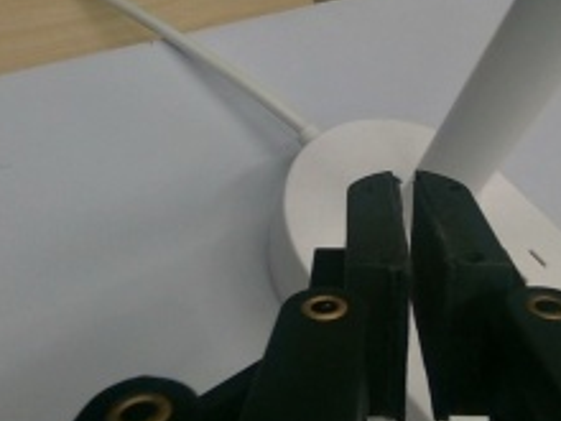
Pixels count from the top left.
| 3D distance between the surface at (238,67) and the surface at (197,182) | 74 mm |
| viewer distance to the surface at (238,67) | 268 mm |
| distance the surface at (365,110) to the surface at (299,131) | 54 mm |
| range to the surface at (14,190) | 206 mm |
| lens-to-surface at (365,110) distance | 268 mm |
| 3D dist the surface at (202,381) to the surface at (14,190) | 95 mm |
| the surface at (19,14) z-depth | 288 mm |
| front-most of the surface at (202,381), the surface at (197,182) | The surface at (202,381) |
